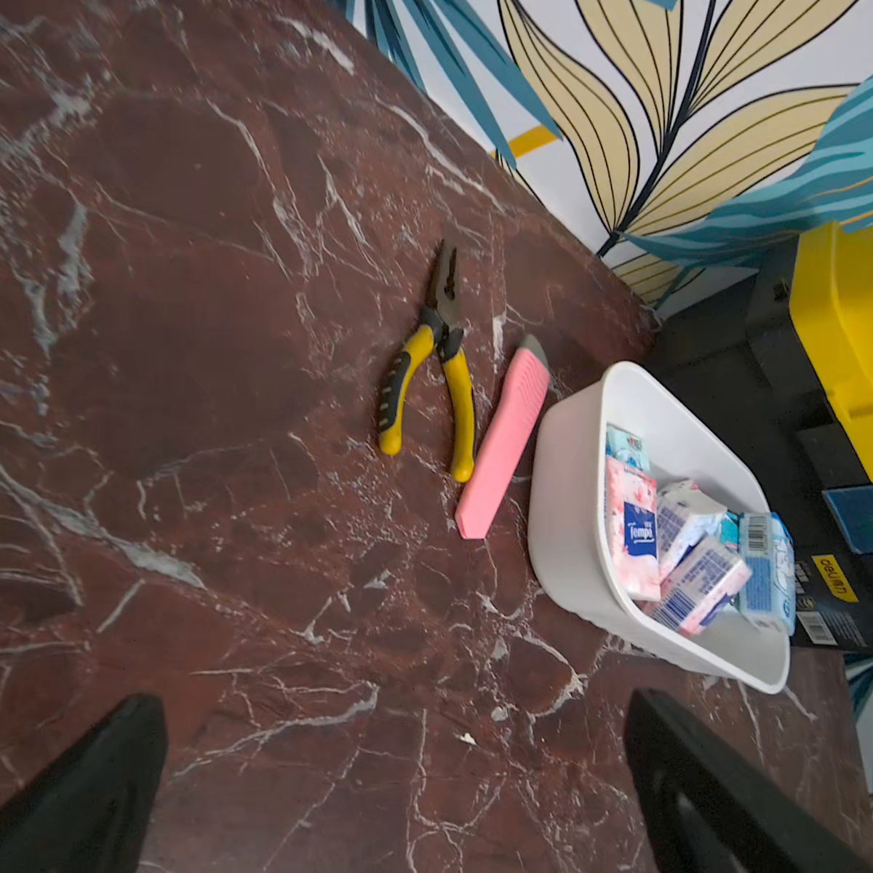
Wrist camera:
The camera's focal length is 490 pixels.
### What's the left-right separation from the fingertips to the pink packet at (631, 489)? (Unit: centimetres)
14.6 cm to the right.

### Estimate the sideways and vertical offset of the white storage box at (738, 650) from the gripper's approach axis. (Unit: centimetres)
24.1 cm to the right; 19.4 cm down.

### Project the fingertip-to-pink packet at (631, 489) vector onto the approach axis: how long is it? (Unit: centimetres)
About 19.3 cm.

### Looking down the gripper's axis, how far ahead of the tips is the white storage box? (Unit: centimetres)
About 18.0 cm.

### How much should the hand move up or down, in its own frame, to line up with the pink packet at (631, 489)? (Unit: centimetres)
7.7 cm down.

